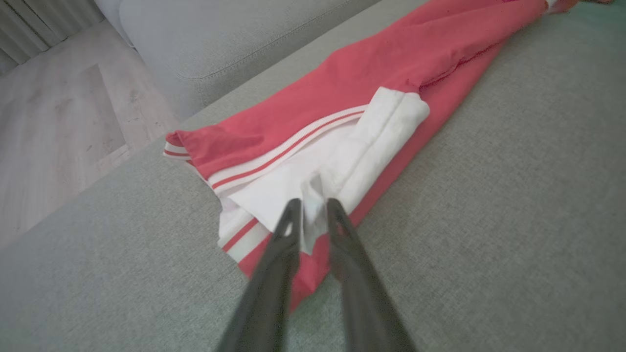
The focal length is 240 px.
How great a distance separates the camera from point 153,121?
99.8cm

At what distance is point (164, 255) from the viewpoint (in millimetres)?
171

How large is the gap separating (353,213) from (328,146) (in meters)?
0.05

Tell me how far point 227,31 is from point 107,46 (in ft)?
6.68

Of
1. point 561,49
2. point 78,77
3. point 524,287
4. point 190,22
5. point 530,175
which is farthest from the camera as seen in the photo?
point 78,77

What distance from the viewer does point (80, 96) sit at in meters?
1.31

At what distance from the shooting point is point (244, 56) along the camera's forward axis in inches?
17.19

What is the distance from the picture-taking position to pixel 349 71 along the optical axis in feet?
0.66

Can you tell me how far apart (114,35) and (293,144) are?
8.610 feet

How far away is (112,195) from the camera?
23.4cm

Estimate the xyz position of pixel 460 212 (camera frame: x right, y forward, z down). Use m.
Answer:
(0.092, 0.146, 0.016)

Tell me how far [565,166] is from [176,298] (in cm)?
26.9

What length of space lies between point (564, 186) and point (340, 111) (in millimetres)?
153

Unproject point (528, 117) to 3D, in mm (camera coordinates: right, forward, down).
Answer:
(164, 174, -52)

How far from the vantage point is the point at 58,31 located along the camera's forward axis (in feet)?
7.18

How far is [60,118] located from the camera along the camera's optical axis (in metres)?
1.21

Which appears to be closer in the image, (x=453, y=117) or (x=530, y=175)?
(x=530, y=175)

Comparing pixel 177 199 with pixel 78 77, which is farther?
pixel 78 77

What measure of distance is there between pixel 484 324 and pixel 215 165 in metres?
0.18

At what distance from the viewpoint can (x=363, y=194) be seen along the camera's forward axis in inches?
5.17

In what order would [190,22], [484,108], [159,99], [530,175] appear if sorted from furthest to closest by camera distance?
[159,99]
[190,22]
[484,108]
[530,175]

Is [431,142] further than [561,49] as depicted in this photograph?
No

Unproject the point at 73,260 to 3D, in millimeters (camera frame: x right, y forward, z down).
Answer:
(-203, 193, 63)
